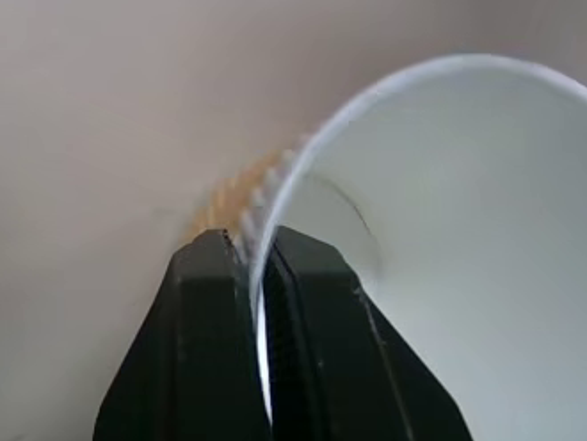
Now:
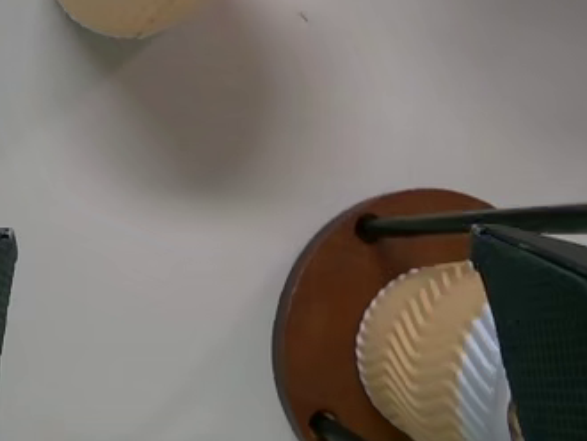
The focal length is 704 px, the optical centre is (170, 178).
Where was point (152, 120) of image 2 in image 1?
out of view
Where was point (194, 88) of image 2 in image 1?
out of view
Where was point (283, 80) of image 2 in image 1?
out of view
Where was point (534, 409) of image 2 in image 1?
on the gripper
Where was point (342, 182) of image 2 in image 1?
out of view
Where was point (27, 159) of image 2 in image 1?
out of view
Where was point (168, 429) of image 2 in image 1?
out of view
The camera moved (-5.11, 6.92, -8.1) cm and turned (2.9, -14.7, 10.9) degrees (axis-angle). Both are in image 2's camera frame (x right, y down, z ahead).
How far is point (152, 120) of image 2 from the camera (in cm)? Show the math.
Same point in image 1: out of view, so can't triangulate
Depth by eye ≈ 23.1 cm
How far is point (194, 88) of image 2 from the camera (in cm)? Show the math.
Same point in image 1: out of view, so can't triangulate
Depth by eye ≈ 23.4 cm
